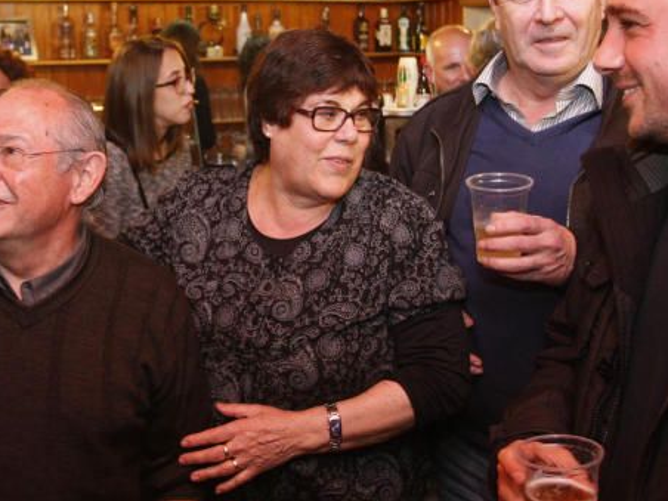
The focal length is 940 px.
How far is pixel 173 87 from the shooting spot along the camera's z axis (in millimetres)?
3725

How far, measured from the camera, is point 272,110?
7.05 ft

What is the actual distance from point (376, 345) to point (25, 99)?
3.04 feet

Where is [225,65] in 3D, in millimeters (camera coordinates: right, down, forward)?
(-979, -1664, 8315)

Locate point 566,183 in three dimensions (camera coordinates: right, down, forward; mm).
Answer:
(549, -161, 2305)

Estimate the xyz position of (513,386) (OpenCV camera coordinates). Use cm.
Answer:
(41, 31, 227)

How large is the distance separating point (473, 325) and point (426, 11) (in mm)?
7241

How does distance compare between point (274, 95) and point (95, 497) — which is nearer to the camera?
point (95, 497)

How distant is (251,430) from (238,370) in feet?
0.57

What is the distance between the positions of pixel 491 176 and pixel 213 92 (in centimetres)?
637

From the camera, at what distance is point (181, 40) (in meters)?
5.81

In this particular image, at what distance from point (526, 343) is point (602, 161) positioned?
575mm

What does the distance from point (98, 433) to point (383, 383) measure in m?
0.61

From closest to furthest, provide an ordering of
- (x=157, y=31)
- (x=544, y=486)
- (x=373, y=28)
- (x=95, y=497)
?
(x=544, y=486)
(x=95, y=497)
(x=157, y=31)
(x=373, y=28)

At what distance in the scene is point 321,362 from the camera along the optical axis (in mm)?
2048

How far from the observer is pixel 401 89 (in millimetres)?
6370

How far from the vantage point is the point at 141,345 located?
187 centimetres

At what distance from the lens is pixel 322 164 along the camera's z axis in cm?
207

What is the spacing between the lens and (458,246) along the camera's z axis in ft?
7.68

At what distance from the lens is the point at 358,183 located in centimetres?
219

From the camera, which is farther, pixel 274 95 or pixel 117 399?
pixel 274 95

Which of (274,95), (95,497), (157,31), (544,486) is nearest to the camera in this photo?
(544,486)

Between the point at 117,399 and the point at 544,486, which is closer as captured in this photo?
the point at 544,486
